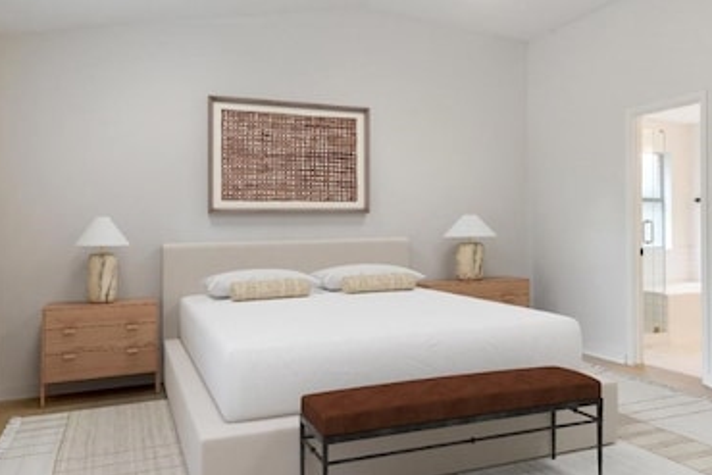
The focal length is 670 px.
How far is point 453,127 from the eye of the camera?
6004 mm

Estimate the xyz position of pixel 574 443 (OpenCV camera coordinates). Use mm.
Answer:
(1045, 984, 3089)

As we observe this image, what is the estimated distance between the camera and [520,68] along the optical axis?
6.26 m

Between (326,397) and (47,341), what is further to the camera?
(47,341)

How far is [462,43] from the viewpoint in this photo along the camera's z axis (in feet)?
19.8

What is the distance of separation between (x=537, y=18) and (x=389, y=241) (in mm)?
2332

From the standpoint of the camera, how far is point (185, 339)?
447cm

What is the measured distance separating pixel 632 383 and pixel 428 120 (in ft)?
9.35

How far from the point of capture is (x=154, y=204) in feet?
17.1

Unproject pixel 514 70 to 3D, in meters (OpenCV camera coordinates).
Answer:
(1.53, -1.62, 6.24)

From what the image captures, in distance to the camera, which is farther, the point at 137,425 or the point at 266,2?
the point at 266,2

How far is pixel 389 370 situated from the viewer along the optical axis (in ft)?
9.64

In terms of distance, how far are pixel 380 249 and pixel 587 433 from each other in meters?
2.76

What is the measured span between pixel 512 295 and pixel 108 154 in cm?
334

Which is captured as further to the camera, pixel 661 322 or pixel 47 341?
pixel 661 322

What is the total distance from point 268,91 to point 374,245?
150cm

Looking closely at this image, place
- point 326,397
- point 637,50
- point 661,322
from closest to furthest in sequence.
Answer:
point 326,397, point 637,50, point 661,322

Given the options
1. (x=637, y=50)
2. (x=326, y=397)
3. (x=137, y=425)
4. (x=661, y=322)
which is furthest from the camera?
(x=661, y=322)

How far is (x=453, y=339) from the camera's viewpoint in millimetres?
3063

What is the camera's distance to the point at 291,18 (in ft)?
18.1

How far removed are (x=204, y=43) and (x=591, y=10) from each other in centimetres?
312

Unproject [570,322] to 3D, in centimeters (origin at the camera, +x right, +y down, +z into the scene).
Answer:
(110, 44, 331)

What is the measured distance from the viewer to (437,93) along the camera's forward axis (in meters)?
5.94
